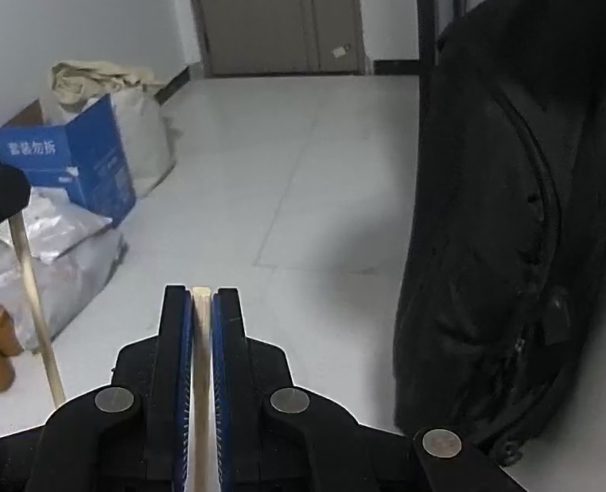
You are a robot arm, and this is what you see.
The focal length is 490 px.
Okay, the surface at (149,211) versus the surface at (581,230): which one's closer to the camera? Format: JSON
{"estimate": "surface at (581,230)"}
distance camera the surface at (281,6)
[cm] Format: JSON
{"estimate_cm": 216.7}
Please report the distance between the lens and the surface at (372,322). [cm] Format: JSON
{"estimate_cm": 105.5}
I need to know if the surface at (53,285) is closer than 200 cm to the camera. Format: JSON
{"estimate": true}
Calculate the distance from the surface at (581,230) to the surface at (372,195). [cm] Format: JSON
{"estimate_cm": 118.3}
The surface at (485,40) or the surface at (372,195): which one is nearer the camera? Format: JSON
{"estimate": "surface at (485,40)"}
